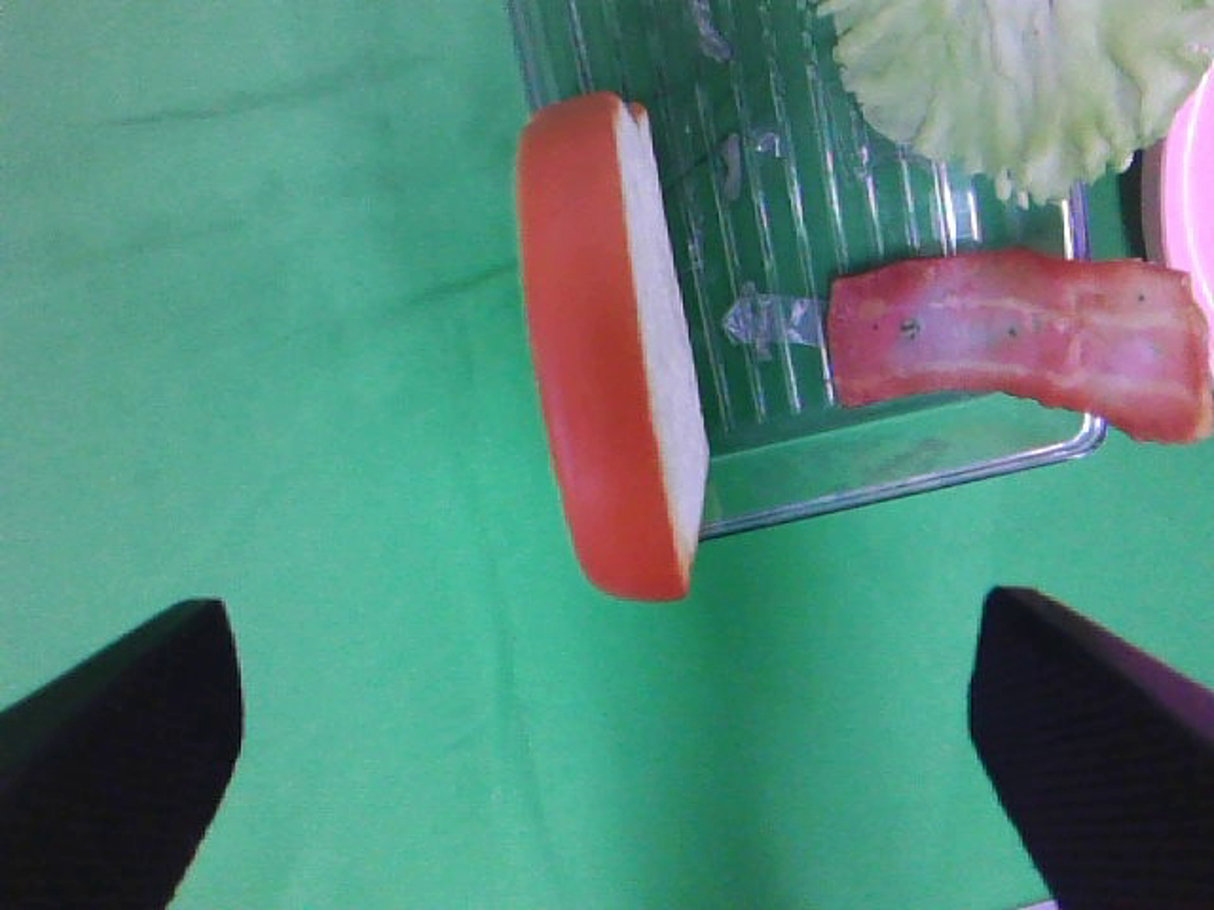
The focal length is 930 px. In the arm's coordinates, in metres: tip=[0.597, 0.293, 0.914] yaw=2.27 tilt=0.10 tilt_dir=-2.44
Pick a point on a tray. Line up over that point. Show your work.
Tray: pixel (786, 194)
Spot straight below the gripper: (598, 531)
Error right in the picture ≈ 0.057 m
Error up in the picture ≈ 0.054 m
Picture right, in the arm's axes = (cos(yaw), sin(yaw)) = (cos(2.27), sin(2.27)) = (-0.644, 0.765)
Picture up, in the arm's axes = (-sin(yaw), cos(yaw)) = (-0.765, -0.644)
Move = error right · picture right + error up · picture up = 0.057 · (-0.644, 0.765) + 0.054 · (-0.765, -0.644) = (-0.078, 0.009) m
Goal = tip + move = (0.597, 0.293) + (-0.078, 0.009) = (0.519, 0.302) m
Length of the move = √((-0.078)² + 0.009²) = 0.079 m
Lined up to begin with (within 0.02 m)? 0.079 ≥ 0.02, so no
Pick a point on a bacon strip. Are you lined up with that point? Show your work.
Bacon strip: pixel (1103, 340)
Spot straight below the gripper: (598, 531)
Error right in the picture ≈ 0.128 m
Error up in the picture ≈ 0.022 m
Picture right, in the arm's axes = (cos(yaw), sin(yaw)) = (cos(2.27), sin(2.27)) = (-0.644, 0.765)
Picture up, in the arm's axes = (-sin(yaw), cos(yaw)) = (-0.765, -0.644)
Move = error right · picture right + error up · picture up = 0.128 · (-0.644, 0.765) + 0.022 · (-0.765, -0.644) = (-0.099, 0.084) m
Goal = tip + move = (0.597, 0.293) + (-0.099, 0.084) = (0.498, 0.377) m
Length of the move = √((-0.099)² + 0.084²) = 0.130 m
Lined up (within 0.02 m)? 0.130 ≥ 0.02, so no
